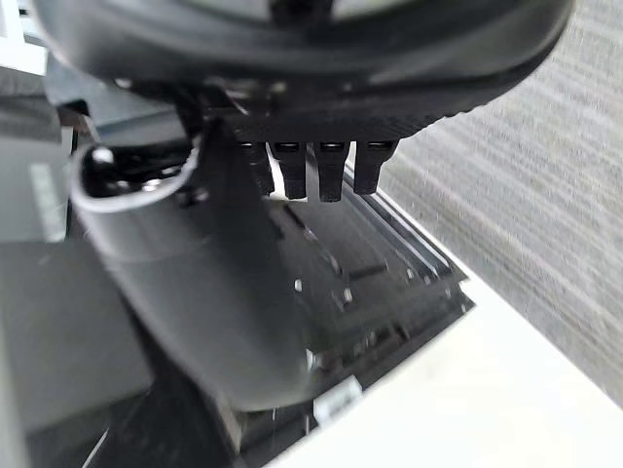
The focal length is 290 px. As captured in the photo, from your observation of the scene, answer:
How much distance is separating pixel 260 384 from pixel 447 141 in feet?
2.388

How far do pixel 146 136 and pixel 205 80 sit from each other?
14mm

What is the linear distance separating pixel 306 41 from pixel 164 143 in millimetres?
29

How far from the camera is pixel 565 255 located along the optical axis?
1.721ft

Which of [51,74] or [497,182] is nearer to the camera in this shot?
[51,74]

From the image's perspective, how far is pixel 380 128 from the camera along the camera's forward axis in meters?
0.079

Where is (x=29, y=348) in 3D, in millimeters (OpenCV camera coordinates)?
(-169, 65, 171)

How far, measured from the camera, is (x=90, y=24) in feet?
0.126

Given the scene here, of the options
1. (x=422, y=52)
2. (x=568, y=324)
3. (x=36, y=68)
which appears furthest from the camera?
(x=568, y=324)

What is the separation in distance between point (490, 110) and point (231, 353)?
0.728 metres

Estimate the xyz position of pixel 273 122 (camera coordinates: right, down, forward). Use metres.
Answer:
(-0.010, -0.026, 0.066)

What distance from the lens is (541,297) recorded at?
55.2 cm

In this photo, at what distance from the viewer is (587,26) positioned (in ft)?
1.620

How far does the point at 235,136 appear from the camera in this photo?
0.212 ft

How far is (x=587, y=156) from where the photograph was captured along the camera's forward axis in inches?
19.70

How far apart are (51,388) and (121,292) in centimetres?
8.1

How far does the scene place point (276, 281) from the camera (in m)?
0.066

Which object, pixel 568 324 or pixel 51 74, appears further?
pixel 568 324

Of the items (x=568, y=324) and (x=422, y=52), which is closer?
(x=422, y=52)

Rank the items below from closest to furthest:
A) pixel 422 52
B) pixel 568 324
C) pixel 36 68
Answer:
1. pixel 422 52
2. pixel 36 68
3. pixel 568 324

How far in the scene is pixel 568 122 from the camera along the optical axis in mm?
522

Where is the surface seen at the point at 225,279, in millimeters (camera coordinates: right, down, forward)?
(-17, 8, 57)

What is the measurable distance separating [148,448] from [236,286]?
17.8 cm
